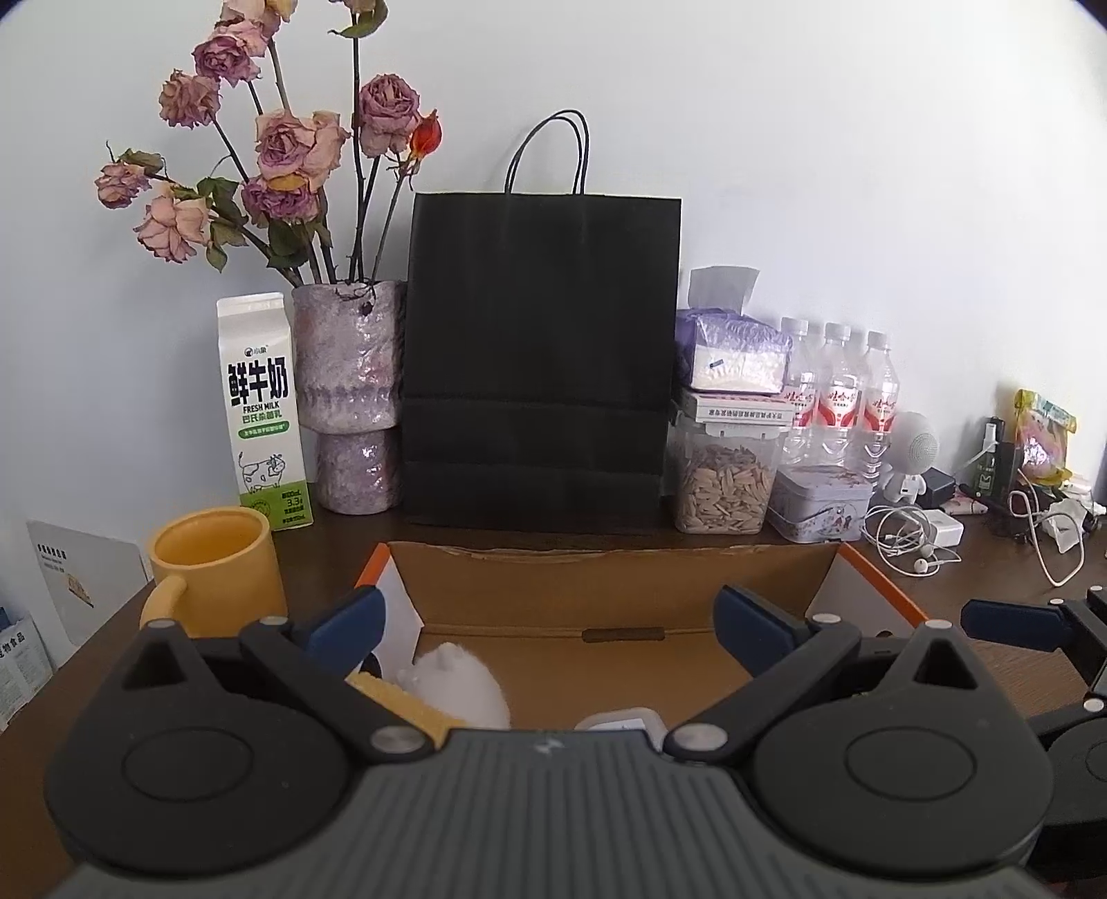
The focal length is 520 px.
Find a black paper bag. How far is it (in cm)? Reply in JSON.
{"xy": [540, 360], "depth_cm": 47.5}
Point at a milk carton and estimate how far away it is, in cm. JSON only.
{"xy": [263, 409], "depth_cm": 43.4}
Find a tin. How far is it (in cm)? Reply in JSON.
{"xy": [820, 502], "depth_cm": 48.5}
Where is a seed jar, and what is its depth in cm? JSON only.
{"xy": [724, 478], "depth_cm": 49.6}
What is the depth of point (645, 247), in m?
0.435
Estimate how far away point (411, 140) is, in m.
0.314
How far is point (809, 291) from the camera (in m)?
0.549
